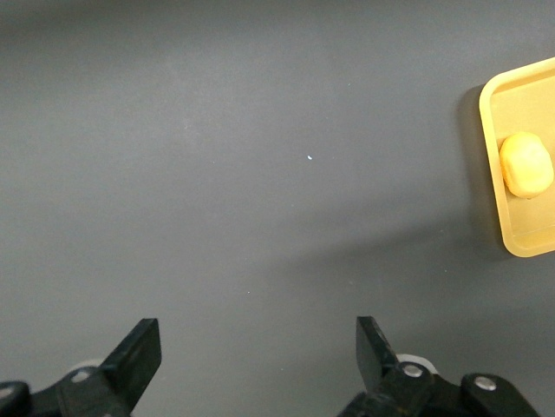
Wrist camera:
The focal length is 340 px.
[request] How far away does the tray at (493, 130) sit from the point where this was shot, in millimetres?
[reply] 452 millimeters from the camera.
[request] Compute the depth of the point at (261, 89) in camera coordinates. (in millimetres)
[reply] About 471 millimeters from the camera.
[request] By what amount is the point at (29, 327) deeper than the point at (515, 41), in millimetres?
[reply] 77 millimeters, approximately.
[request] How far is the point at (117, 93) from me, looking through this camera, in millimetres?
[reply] I'd estimate 472 millimeters.
